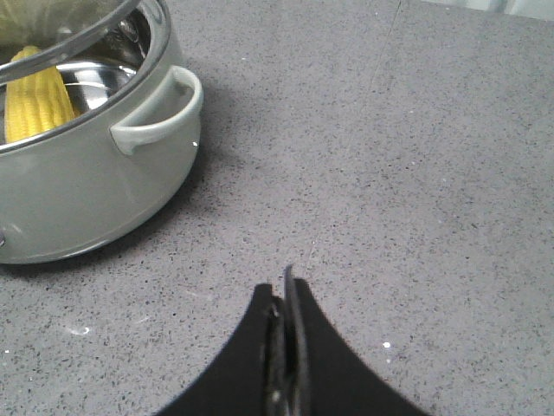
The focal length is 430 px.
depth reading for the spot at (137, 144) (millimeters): 275
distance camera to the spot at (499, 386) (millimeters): 285
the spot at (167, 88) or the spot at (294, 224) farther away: spot at (294, 224)
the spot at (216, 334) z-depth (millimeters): 310
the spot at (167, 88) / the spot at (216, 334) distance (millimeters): 178
